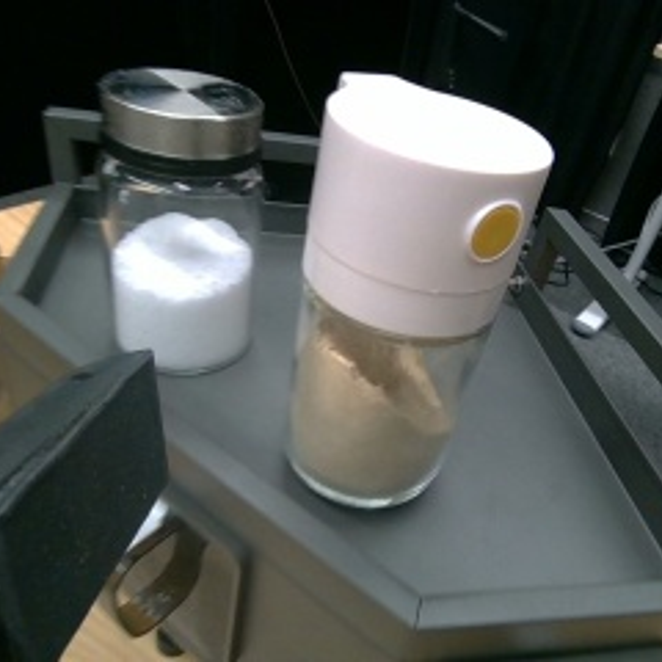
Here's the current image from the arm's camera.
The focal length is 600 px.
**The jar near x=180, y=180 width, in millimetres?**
51 millimetres

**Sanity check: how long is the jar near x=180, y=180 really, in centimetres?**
10.2 centimetres

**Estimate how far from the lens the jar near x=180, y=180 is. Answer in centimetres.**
18.4 centimetres

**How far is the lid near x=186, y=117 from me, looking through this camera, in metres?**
0.173 metres

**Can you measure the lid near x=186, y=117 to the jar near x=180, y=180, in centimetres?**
2.0 centimetres

